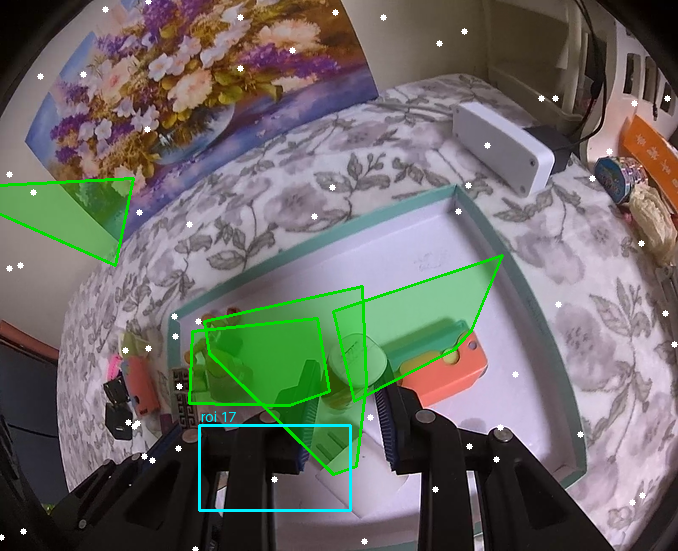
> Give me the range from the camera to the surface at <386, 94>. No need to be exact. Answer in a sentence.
It's about 307 millimetres away.
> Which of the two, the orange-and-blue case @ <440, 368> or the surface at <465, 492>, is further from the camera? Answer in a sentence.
The orange-and-blue case @ <440, 368> is deeper.
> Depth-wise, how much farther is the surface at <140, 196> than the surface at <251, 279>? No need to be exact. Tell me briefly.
133 millimetres.
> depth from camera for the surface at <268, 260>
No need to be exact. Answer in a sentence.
The surface at <268, 260> sits about 204 millimetres away.
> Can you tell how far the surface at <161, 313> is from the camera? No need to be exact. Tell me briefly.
Roughly 273 millimetres from the viewpoint.
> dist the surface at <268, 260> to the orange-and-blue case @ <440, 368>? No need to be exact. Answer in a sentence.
The distance is about 152 millimetres.
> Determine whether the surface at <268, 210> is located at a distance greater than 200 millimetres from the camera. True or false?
true
